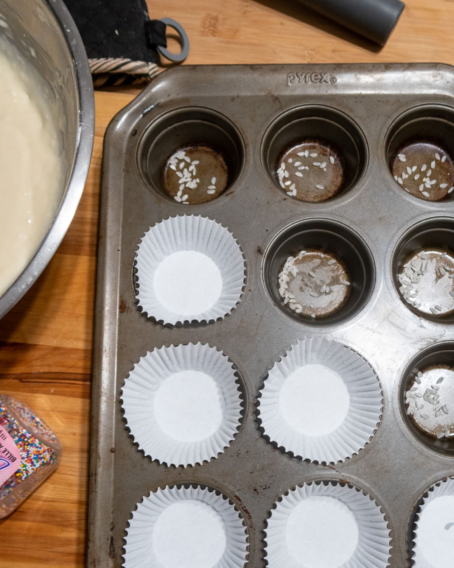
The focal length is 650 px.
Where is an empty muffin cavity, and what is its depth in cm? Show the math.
Location: (318, 271)
Opposite edges: (265, 258), (373, 286)
Size in the image = √((373 - 265)² + (286 - 258)²) = 112 px
True size ≈ 7.1 cm
Depth = focal length · true size / size in the image = 650 · 7.1 / 112 = 41.2 cm
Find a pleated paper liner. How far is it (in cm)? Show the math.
Location: (321, 402)
Opposite edges: (260, 425), (377, 379)
Size in the image = √((377 - 260)² + (425 - 379)²) = 126 px
True size ≈ 7.4 cm
Depth = focal length · true size / size in the image = 650 · 7.4 / 126 = 38.2 cm
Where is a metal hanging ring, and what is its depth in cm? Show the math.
Location: (183, 42)
Opposite edges: (173, 20), (177, 62)
Size in the image = √((177 - 173)² + (62 - 20)²) = 42 px
True size ≈ 2.8 cm
Depth = focal length · true size / size in the image = 650 · 2.8 / 42 = 43.3 cm
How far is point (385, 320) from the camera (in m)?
0.38
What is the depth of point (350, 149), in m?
0.41
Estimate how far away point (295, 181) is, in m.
0.43
